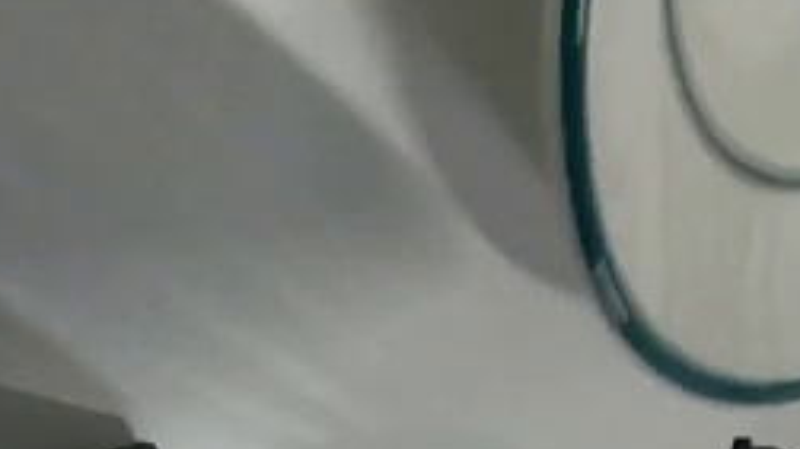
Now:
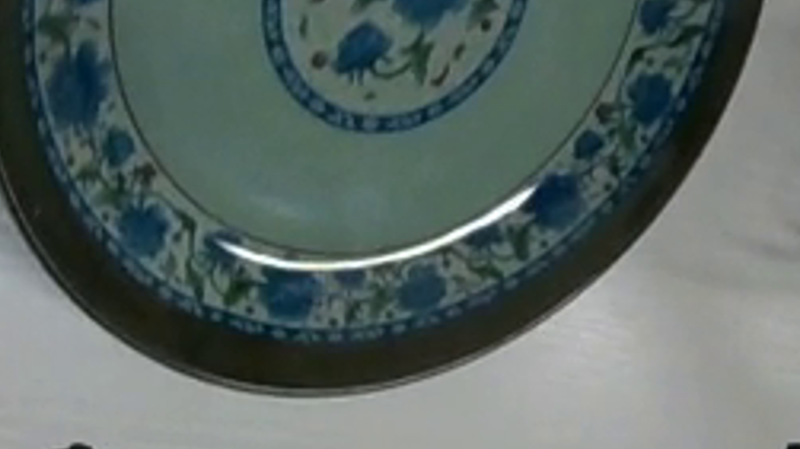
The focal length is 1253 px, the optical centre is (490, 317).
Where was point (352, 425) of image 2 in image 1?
out of view
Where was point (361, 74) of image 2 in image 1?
out of view
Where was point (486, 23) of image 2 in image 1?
out of view
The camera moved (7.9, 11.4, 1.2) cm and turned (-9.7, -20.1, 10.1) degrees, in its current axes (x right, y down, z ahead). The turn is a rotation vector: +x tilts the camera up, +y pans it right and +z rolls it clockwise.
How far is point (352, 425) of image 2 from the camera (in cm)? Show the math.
Same point in image 1: out of view, so can't triangulate
Depth by eye ≈ 28.0 cm
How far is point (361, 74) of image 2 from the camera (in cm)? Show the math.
Same point in image 1: out of view, so can't triangulate
Depth by eye ≈ 22.9 cm
